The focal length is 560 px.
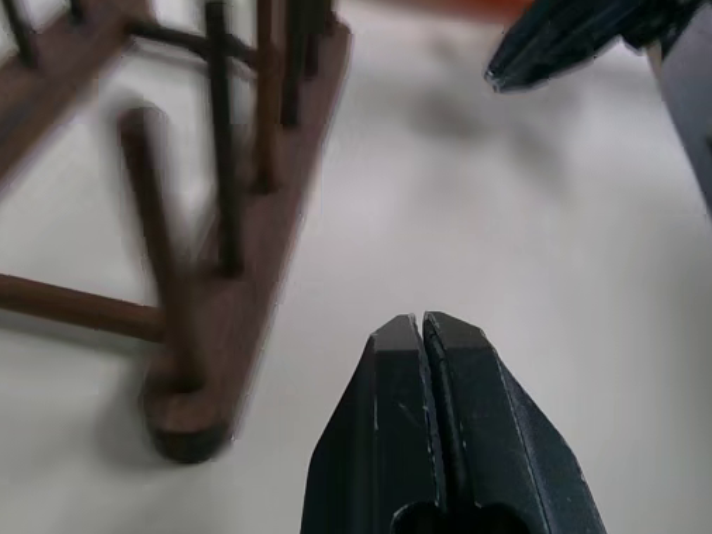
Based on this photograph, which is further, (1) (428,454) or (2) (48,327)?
(2) (48,327)

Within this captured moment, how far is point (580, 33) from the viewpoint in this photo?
0.764ft

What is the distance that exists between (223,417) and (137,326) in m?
0.040

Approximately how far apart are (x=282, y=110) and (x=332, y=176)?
31mm

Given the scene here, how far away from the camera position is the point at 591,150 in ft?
0.838

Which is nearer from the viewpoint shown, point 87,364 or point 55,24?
point 87,364

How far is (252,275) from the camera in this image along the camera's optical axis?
0.166 metres

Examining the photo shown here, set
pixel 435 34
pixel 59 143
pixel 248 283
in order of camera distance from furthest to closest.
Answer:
pixel 435 34 → pixel 59 143 → pixel 248 283

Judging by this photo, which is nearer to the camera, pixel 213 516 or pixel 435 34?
pixel 213 516

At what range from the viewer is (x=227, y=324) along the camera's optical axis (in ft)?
0.497

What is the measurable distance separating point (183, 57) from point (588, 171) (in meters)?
0.190

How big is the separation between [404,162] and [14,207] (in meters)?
0.141

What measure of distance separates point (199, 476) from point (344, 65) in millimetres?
196

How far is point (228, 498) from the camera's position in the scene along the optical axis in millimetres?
131

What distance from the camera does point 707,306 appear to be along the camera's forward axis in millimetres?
202

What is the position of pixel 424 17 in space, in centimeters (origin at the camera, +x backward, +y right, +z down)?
(-31.7, 3.9, -14.1)

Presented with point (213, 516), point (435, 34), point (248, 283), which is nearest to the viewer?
point (213, 516)

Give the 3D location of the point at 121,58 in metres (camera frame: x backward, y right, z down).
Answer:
(-0.248, -0.103, -0.092)

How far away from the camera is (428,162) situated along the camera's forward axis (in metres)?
0.231

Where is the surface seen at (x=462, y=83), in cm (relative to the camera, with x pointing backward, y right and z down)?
(-27.6, 5.3, -9.1)

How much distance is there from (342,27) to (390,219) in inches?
4.86

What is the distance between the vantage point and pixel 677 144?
0.273 m

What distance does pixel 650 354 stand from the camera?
18.2 cm
